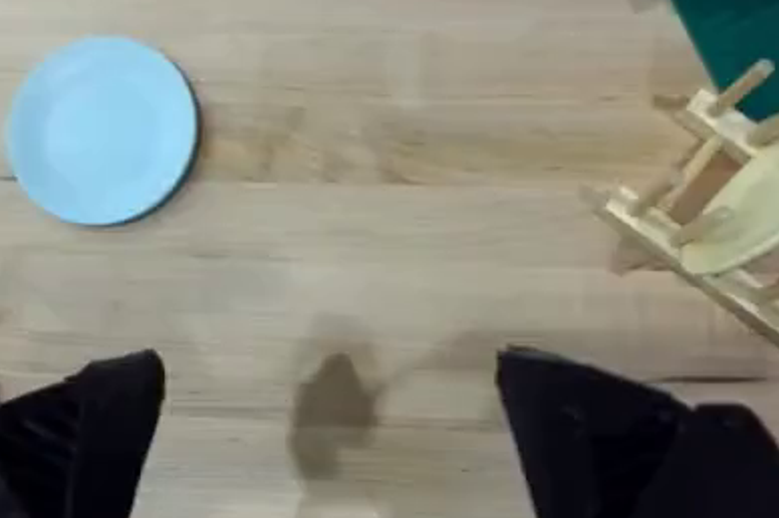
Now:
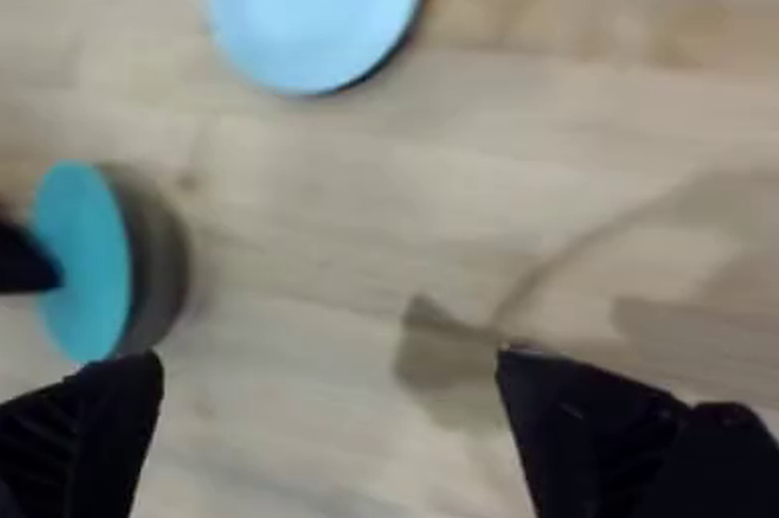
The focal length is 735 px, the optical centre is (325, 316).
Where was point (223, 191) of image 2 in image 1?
[32, 319]
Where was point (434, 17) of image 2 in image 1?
[207, 156]
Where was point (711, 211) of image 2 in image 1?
[445, 283]
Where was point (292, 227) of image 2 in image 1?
[103, 343]
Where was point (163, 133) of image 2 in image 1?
out of view
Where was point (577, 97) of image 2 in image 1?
[331, 208]
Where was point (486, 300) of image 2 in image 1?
[286, 380]
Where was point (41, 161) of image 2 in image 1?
out of view
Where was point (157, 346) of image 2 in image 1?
out of view
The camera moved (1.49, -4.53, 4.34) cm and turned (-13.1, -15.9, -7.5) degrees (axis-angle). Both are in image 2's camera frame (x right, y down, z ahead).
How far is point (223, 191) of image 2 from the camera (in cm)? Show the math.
Same point in image 1: (32, 319)
Lens distortion: small
Corrected for the turn = (32, 319) rotated by (13.1, 15.9, 7.5) degrees = (258, 129)
Shift in y = 129 - 191 = -62 px
Pixels from centre = 129 - 316 = -187 px
Depth = (focal length · move down - pixels from centre · move ahead) / shift = (735 · (-4.53) - (-187) · 4.34) / (-62) = (-3329.55 - (-811.58)) / (-62) = -2517.97 / (-62) = 40.6 cm
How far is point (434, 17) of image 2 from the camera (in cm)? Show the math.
Same point in image 1: (207, 156)
Lens distortion: small
Corrected for the turn = (207, 156) rotated by (13.1, 15.9, 7.5) degrees = (447, -34)
Shift in y = -34 - 17 = -51 px
Pixels from centre = -34 - 316 = -350 px
Depth = (focal length · move down - pixels from centre · move ahead) / shift = (735 · (-4.53) - (-350) · 4.34) / (-51) = (-3329.55 - (-1519)) / (-51) = -1810.55 / (-51) = 35.5 cm
